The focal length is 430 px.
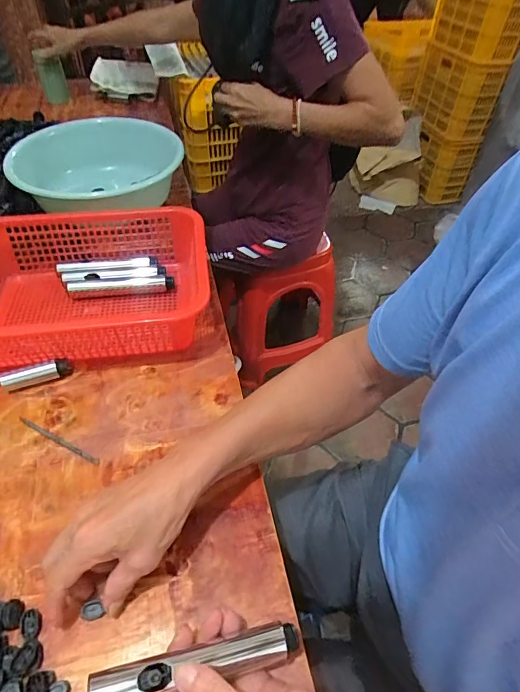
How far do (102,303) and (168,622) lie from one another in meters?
0.422

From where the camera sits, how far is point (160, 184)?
72.8cm

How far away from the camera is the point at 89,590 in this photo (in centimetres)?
36.9

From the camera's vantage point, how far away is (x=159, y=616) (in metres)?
0.370

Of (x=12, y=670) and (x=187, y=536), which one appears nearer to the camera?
(x=12, y=670)

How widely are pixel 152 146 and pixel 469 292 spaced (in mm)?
785

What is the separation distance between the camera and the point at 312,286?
1169 mm

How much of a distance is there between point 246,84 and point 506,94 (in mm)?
1434

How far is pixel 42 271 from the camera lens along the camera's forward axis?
663 mm

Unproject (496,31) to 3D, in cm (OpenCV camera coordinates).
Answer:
(83.9, -111.7, 152.0)

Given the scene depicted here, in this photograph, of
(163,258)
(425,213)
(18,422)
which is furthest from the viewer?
(425,213)

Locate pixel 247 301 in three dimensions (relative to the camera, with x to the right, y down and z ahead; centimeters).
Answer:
(-3.3, -12.2, 116.9)

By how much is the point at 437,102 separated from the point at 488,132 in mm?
238

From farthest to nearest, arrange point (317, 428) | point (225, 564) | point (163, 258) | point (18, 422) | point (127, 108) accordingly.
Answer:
point (127, 108) → point (163, 258) → point (18, 422) → point (317, 428) → point (225, 564)

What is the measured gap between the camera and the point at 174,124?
46.34 inches

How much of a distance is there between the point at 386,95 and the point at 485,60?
3.675ft

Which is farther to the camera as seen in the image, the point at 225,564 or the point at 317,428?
the point at 317,428

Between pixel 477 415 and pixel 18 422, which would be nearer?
pixel 477 415

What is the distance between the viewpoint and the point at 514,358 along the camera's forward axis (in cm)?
24.4

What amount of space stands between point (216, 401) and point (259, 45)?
605mm

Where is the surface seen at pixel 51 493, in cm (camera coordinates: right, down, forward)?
(-21.3, 15.1, 43.8)

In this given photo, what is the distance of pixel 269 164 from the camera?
2.834 ft

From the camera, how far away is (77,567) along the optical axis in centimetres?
33.1
